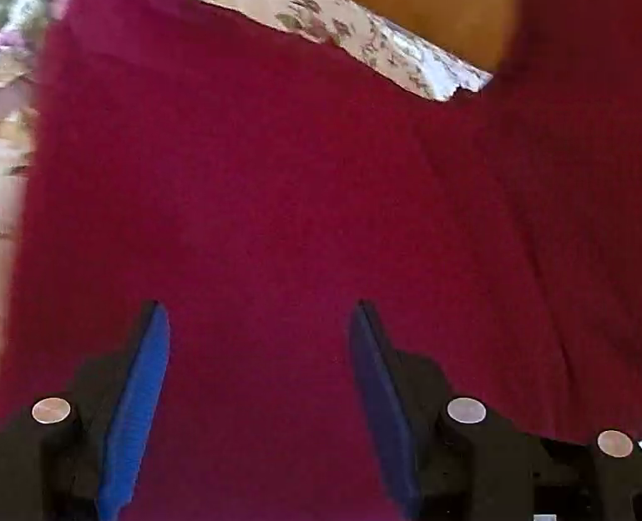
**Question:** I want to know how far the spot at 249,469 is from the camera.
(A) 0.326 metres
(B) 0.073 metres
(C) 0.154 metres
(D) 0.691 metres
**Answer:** C

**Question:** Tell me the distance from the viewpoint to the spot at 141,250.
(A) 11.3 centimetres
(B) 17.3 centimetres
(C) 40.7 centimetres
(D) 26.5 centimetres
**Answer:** B

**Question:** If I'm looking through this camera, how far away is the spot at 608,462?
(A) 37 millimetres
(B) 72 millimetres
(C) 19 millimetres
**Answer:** B

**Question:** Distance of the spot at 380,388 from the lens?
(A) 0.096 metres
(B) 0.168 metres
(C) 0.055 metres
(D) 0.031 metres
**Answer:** A

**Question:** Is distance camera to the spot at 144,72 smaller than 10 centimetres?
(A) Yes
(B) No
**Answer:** B

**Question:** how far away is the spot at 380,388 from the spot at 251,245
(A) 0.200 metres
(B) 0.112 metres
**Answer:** B

